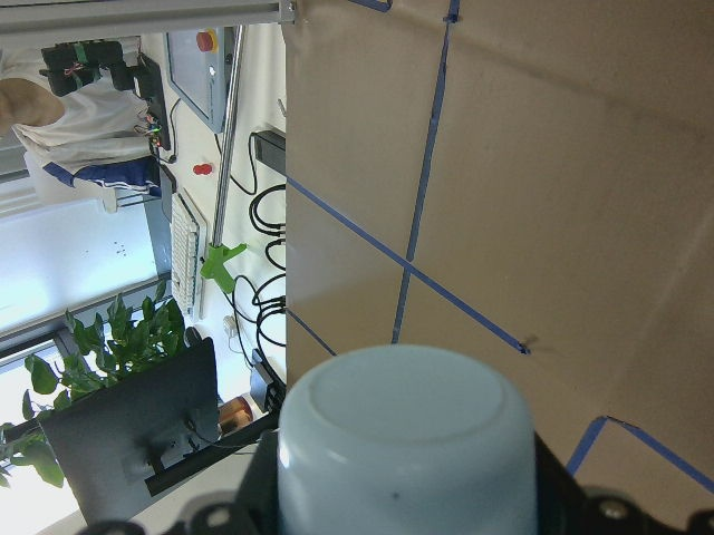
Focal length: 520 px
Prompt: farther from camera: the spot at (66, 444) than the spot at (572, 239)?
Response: Yes

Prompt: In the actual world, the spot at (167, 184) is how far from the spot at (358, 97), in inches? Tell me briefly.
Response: The distance is about 35.3 inches.

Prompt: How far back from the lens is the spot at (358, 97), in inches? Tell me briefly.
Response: About 21.3 inches from the camera.

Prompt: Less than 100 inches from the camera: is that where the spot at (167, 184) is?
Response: Yes

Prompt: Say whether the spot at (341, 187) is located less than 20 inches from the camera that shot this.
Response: No

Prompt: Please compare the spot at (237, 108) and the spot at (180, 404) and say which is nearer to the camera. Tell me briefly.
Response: Closer: the spot at (237, 108)

